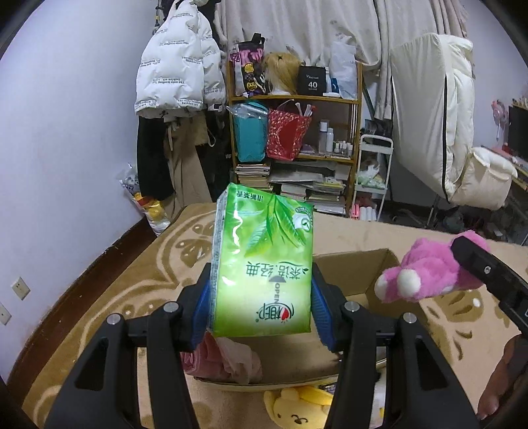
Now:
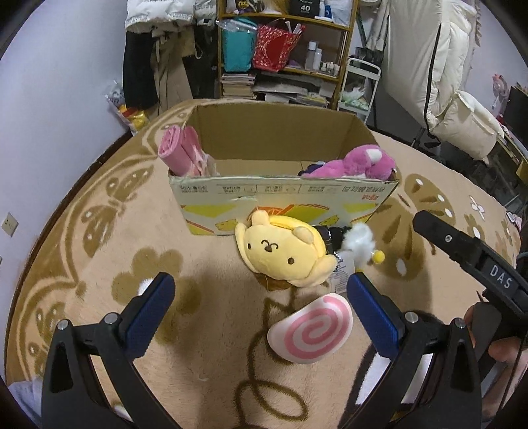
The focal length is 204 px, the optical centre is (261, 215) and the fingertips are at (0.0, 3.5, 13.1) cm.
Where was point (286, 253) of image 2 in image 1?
[315, 426]
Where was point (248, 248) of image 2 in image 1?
[278, 417]
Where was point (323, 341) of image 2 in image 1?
out of view
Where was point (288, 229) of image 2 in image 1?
[318, 405]
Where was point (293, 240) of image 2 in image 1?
[322, 415]
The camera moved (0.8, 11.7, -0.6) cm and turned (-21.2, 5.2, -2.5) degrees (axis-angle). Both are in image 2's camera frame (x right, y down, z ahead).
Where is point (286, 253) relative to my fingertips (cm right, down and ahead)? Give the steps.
Same point in image 1: (315, 426)
Lens distortion: too large to triangulate
Estimated depth ≈ 18.8 cm
Right of the camera = (x − centre x) × depth / focal length = (286 − 261) × 18.8 / 204 = 2.3 cm
Down from the camera = (y − centre y) × depth / focal length = (253 − 215) × 18.8 / 204 = 3.5 cm
From the fingertips = (right, down, depth) − fingertips = (2.3, 3.5, 18.8) − (0.0, 3.5, 13.1) = (2.3, 0.0, 5.7) cm
Would the fingertips close on that exact spot? no
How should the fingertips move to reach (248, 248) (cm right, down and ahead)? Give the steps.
Same point in image 1: (278, 417)
Lens distortion: too large to triangulate
Estimated depth ≈ 21.1 cm
Right of the camera = (x − centre x) × depth / focal length = (248 − 261) × 21.1 / 204 = -1.3 cm
Down from the camera = (y − centre y) × depth / focal length = (248 − 215) × 21.1 / 204 = 3.4 cm
From the fingertips = (right, down, depth) − fingertips = (-1.3, 3.4, 21.1) − (0.0, 3.5, 13.1) = (-1.3, -0.1, 8.0) cm
Would the fingertips close on that exact spot? no
